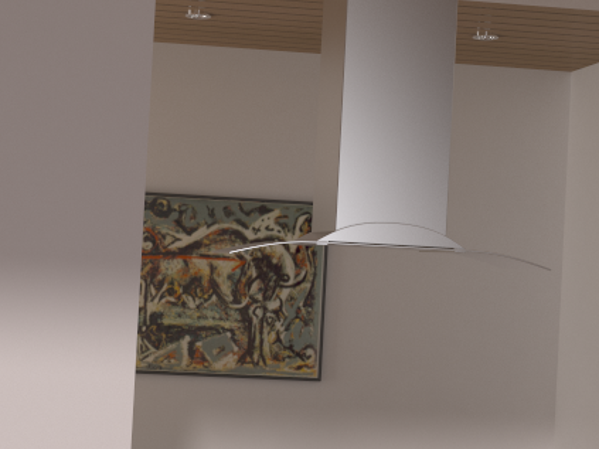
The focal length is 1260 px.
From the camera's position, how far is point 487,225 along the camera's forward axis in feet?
19.1

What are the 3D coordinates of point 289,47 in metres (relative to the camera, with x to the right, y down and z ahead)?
(-0.05, -0.78, 5.56)

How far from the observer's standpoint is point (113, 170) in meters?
2.59

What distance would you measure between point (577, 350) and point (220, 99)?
1.93 m

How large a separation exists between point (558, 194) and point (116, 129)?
3661 millimetres

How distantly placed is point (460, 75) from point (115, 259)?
3505 mm

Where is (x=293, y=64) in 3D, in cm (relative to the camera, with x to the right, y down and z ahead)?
(-3, -72, 567)

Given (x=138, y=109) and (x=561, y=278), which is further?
(x=561, y=278)

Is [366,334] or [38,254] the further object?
[366,334]

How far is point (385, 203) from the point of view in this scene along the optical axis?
110 inches

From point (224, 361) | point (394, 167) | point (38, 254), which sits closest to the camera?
point (38, 254)

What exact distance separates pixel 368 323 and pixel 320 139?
9.34ft

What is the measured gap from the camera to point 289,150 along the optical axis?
5662mm

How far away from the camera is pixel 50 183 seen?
256 cm

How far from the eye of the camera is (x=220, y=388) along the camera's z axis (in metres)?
5.58

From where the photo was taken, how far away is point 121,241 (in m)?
2.59

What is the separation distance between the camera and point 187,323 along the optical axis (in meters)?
5.54

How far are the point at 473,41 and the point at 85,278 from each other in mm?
3035

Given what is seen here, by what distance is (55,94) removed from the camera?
2.57m

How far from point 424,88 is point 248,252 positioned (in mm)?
2876

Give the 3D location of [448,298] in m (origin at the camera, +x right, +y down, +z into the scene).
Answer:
(0.67, 0.33, 5.80)

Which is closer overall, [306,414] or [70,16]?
[70,16]

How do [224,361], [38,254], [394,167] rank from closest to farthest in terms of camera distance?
1. [38,254]
2. [394,167]
3. [224,361]
